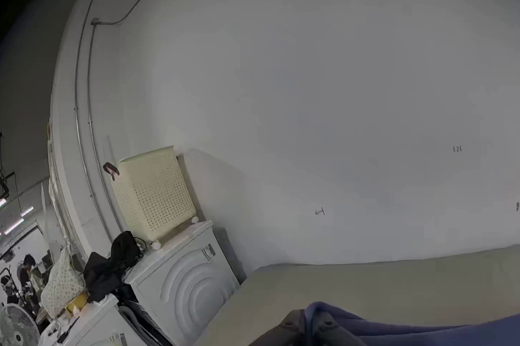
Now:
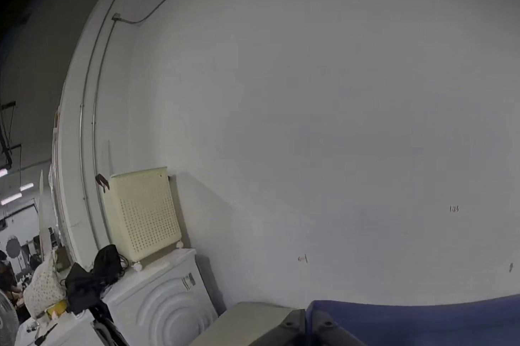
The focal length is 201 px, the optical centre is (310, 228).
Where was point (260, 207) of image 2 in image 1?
[273, 167]
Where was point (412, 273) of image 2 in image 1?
[425, 213]
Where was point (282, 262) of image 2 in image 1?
[299, 218]
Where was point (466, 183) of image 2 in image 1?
[464, 125]
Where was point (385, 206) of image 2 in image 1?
[393, 150]
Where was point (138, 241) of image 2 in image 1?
[153, 219]
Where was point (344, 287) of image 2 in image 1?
[362, 235]
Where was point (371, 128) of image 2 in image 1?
[371, 81]
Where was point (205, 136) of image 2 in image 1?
[209, 109]
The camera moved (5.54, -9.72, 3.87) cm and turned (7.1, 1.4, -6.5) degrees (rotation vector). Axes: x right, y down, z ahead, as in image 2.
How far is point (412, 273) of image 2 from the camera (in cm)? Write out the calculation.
Same point in image 1: (425, 213)
Lens distortion: too large to triangulate
Depth: about 75.4 cm
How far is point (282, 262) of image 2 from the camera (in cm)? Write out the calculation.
Same point in image 1: (299, 218)
Lens distortion: small
With the camera's turn undone = (299, 218) rotated by (-7.1, -1.4, 6.5) degrees = (294, 241)
Parallax in y = 241 - 262 = -21 px
Pixels from centre = 241 - 228 = 13 px
Depth = (focal length * move down - pixels from centre * move ahead) / parallax = (201 * (-9.72) - 13 * 3.87) / (-21) = (-1953.72 - 50.31) / (-21) = -2004.03 / (-21) = 95.4 cm
